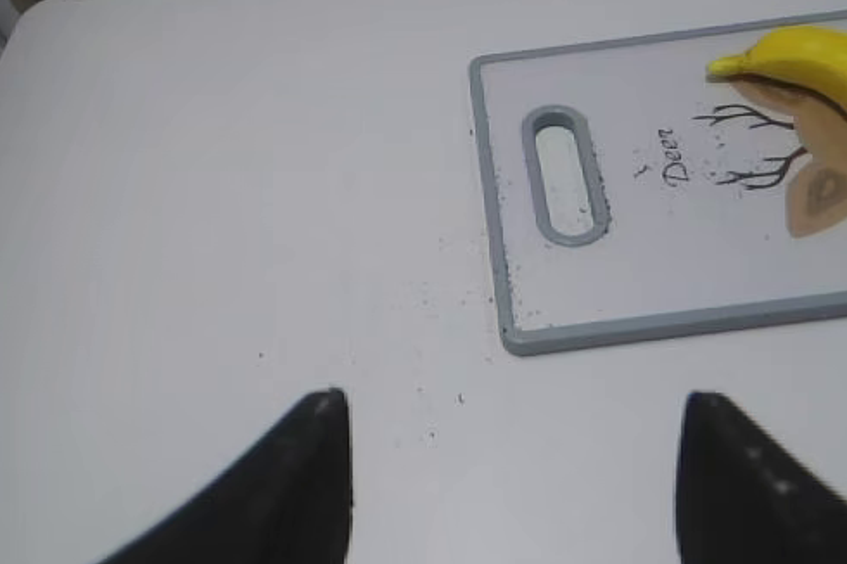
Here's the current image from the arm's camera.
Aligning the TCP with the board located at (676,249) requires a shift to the right.
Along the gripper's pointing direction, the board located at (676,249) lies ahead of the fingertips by 0.316 meters.
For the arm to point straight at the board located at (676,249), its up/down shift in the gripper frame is 0.094 meters down.
